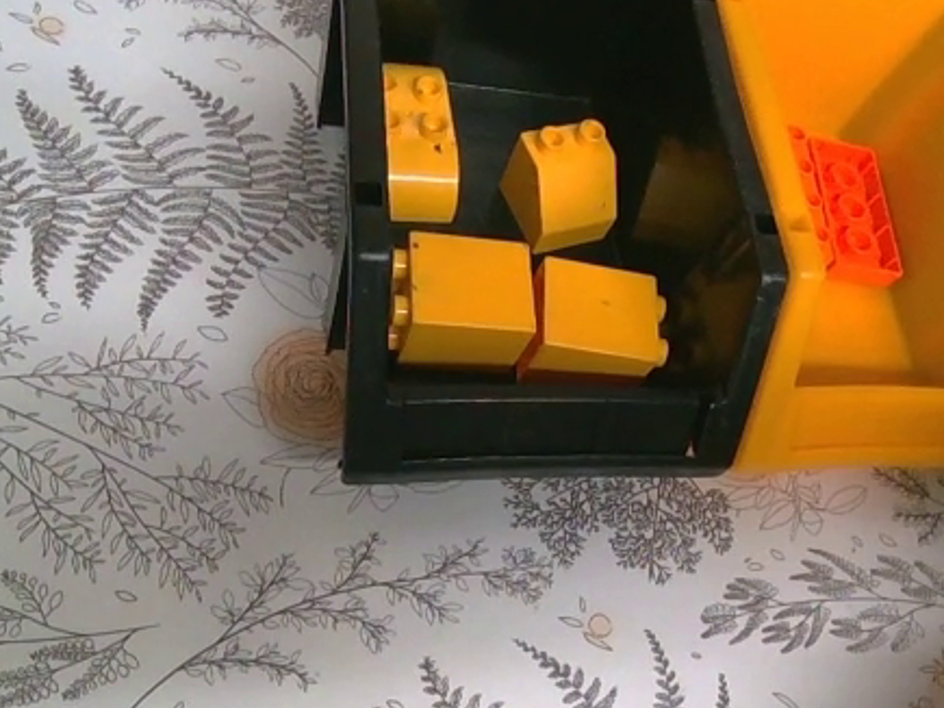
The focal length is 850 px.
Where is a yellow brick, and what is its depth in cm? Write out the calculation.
Pixel: (465, 300)
Edge pixels: (461, 364), (468, 237)
Apparent span = √((468 - 461)² + (364 - 237)²) = 127 px
Actual span ≈ 4.0 cm
Depth = focal length · actual span / apparent span = 850 · 4.0 / 127 = 26.8 cm
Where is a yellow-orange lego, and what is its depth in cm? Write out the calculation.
Pixel: (560, 172)
Edge pixels: (548, 126), (574, 243)
Apparent span = √((574 - 548)² + (243 - 126)²) = 120 px
Actual span ≈ 4.1 cm
Depth = focal length · actual span / apparent span = 850 · 4.1 / 120 = 29.0 cm
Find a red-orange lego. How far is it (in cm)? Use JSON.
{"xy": [840, 177], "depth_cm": 35.5}
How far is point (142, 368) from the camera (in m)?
0.254
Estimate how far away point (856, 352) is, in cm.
33.1
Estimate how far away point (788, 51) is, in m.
0.325
